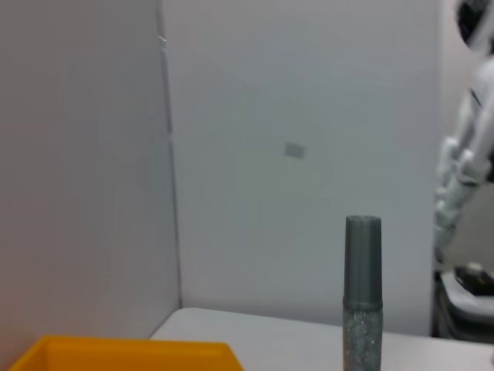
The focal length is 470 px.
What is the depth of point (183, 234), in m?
0.776
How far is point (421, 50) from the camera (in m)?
0.645
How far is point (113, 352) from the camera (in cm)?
45.1
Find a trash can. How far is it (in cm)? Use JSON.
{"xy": [123, 353], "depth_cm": 45.1}
